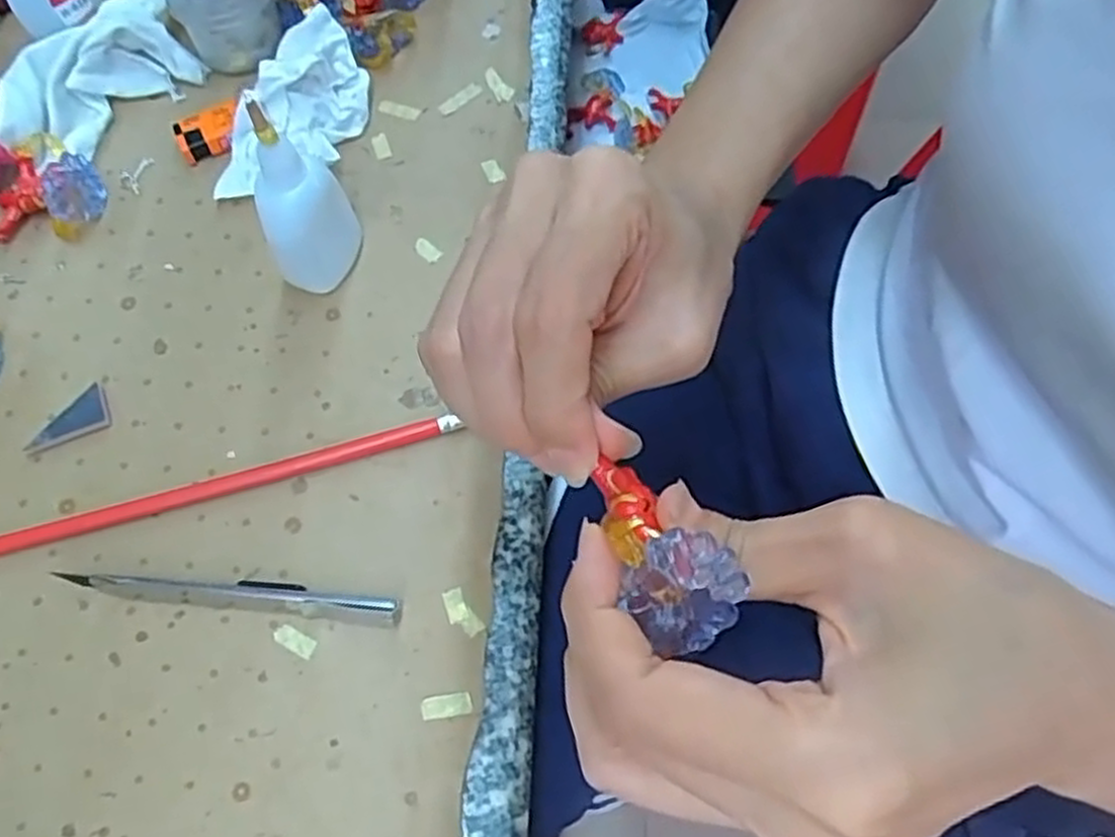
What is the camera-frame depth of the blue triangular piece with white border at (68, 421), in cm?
35.4
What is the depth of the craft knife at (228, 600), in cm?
31.5
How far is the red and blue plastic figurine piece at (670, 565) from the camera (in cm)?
18.8
